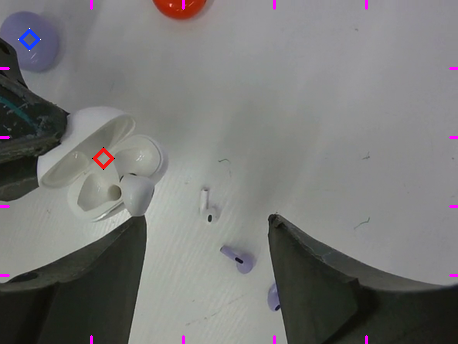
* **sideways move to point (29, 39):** 155 millimetres left.
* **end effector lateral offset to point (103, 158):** 46 millimetres left.
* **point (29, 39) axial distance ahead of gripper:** 182 millimetres.
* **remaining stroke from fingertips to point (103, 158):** 12 millimetres.
